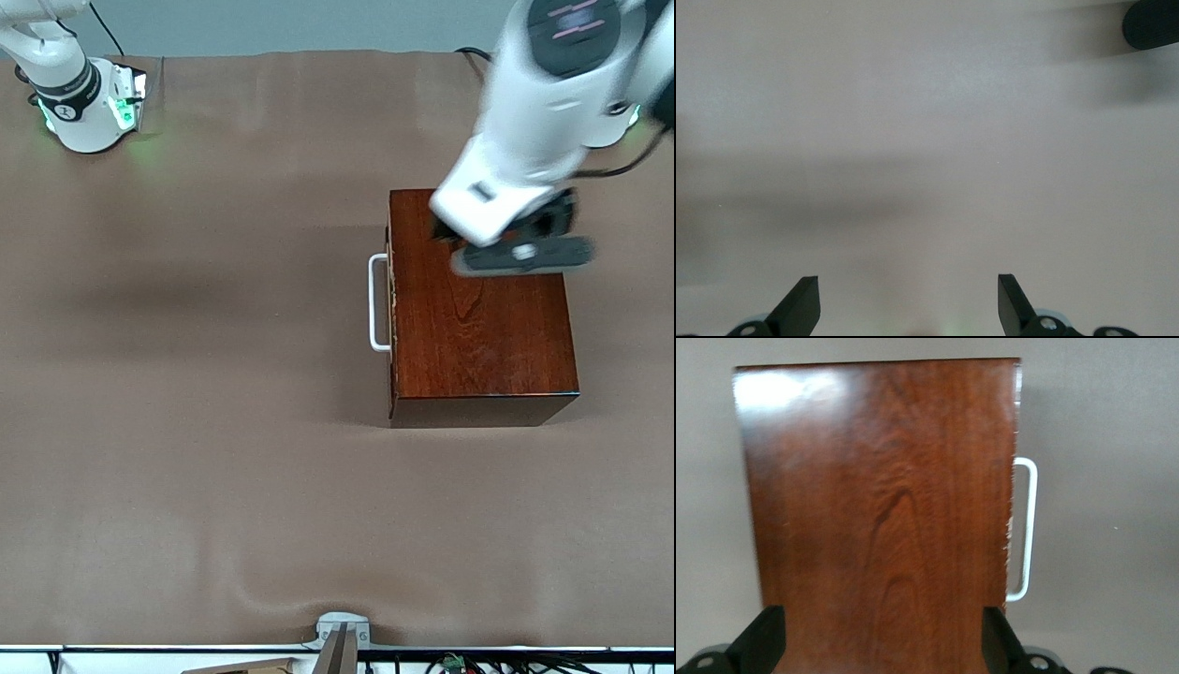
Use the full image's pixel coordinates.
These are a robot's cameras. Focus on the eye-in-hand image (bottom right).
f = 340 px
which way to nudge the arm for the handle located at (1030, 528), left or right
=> right
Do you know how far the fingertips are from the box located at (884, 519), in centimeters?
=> 16.6 cm
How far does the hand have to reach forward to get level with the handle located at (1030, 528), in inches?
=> 14.3 in
